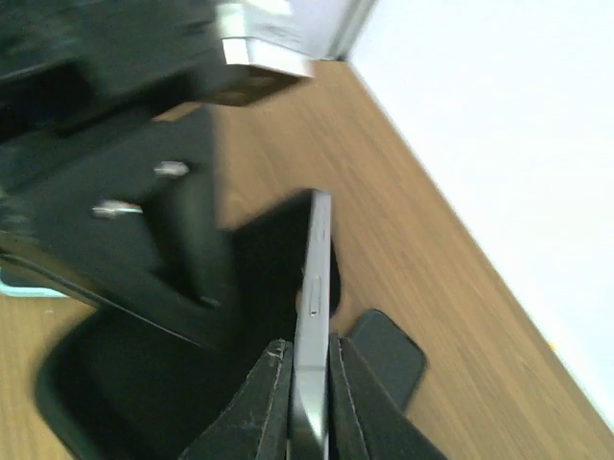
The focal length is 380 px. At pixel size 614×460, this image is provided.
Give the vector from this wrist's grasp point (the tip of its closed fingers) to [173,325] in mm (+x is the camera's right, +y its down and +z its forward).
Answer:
(-43, -4, 21)

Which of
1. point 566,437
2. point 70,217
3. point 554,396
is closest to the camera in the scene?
point 70,217

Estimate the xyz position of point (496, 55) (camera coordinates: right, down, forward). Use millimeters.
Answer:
(226, -213, 447)

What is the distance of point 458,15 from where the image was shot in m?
0.477

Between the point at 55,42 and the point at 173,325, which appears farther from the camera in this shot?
the point at 173,325

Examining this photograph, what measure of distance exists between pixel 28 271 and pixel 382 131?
50.5 centimetres

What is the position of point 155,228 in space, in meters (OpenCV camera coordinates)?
(-0.051, -0.001, 0.125)

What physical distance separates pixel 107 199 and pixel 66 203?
0.010 meters

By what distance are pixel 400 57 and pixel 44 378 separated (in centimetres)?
59.3

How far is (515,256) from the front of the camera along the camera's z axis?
18.84 inches

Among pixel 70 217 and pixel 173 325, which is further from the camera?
pixel 173 325

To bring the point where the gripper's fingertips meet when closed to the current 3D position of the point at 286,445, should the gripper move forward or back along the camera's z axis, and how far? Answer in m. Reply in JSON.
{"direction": "back", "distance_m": 0.042}

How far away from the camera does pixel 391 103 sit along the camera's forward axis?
0.594m

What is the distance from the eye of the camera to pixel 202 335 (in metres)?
0.126

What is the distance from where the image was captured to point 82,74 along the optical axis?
7.1 cm

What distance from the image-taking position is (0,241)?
85mm

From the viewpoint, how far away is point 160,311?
113mm

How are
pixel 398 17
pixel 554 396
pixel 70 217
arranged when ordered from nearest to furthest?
pixel 70 217 → pixel 554 396 → pixel 398 17

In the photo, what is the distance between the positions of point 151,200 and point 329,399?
8.7cm

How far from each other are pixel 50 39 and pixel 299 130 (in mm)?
425

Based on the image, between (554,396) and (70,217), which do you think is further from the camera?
(554,396)

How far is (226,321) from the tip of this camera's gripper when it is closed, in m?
0.049

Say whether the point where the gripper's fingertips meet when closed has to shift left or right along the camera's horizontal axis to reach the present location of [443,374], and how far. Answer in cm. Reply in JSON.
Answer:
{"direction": "right", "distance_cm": 12.9}

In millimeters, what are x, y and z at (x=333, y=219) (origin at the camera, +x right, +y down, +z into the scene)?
(27, -13, 414)

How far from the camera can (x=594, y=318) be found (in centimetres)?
41.9

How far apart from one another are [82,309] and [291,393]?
25.8 cm

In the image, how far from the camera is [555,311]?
0.452 metres
